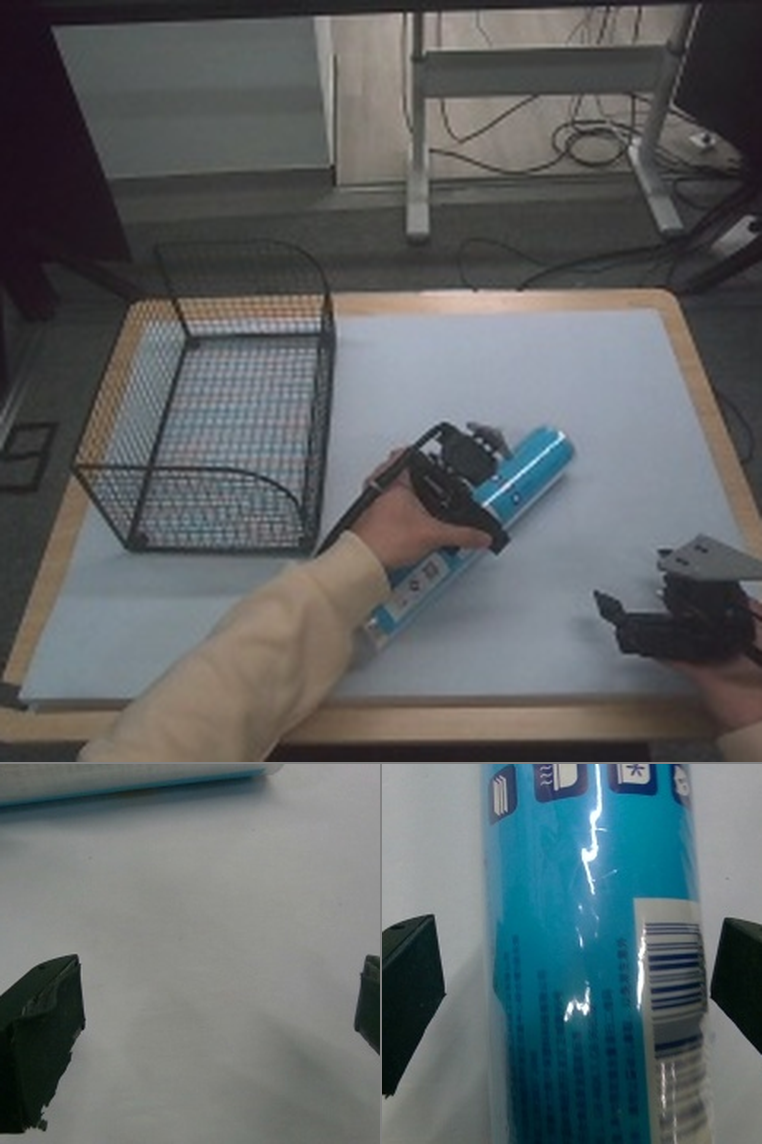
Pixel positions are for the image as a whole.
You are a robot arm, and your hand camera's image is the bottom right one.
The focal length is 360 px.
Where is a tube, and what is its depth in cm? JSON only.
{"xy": [592, 913], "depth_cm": 7.6}
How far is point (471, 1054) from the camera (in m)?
0.130
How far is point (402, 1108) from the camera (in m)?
0.128
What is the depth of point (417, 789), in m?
0.136
